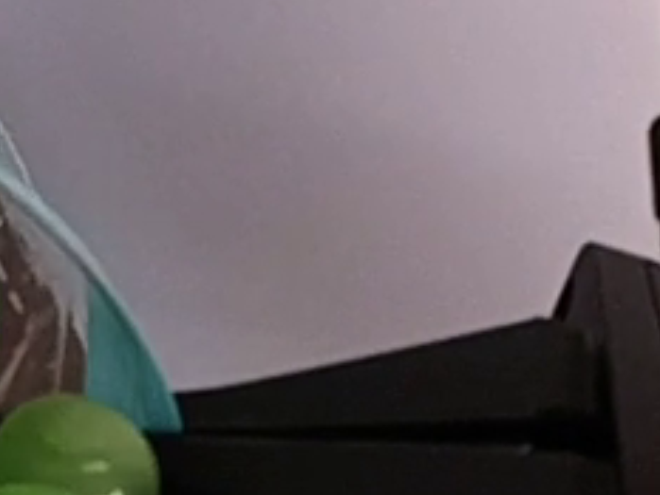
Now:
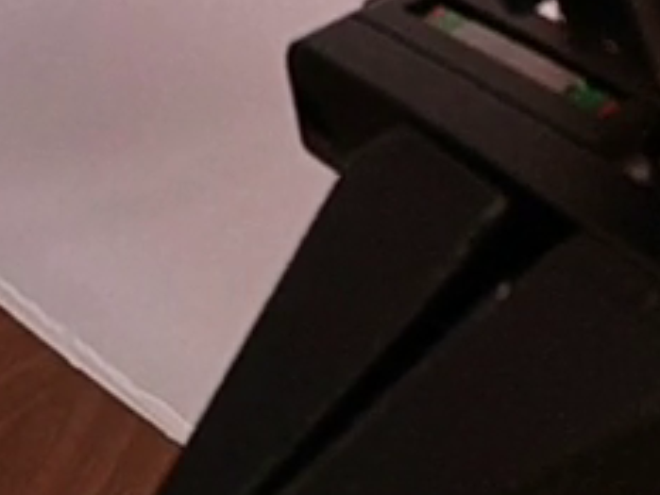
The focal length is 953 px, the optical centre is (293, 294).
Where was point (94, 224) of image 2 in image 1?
[192, 291]
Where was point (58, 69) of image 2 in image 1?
[218, 133]
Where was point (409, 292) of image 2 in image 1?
moved
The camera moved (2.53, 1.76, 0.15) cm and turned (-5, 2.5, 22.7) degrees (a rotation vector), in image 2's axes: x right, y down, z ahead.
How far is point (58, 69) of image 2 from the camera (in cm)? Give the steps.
In image 1: (218, 133)
Lens distortion: too large to triangulate
Estimated depth ≈ 47.0 cm
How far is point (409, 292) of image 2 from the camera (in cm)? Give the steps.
In image 1: it moved, so can't triangulate
Estimated depth ≈ 9.0 cm
